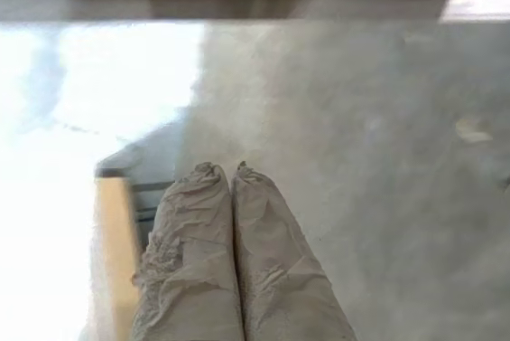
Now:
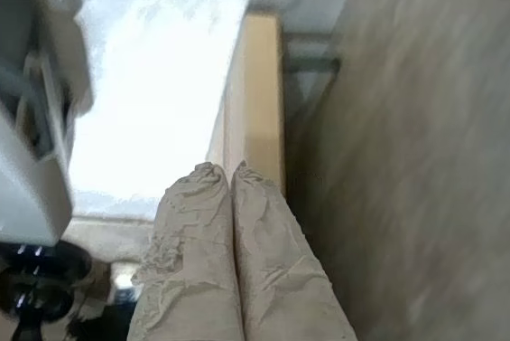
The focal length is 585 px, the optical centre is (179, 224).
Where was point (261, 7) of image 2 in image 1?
[109, 171]
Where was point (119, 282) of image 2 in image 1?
out of view
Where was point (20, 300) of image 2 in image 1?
out of view
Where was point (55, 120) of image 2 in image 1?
out of view
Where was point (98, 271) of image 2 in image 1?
out of view
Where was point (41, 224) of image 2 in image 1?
out of view
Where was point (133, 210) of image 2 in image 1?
out of view
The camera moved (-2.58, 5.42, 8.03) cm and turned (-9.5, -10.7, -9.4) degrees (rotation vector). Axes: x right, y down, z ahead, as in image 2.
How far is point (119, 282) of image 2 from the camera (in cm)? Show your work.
Same point in image 1: out of view, so can't triangulate
Depth by eye ≈ 140.3 cm
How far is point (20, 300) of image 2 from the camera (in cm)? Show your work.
Same point in image 1: out of view, so can't triangulate
Depth by eye ≈ 125.5 cm
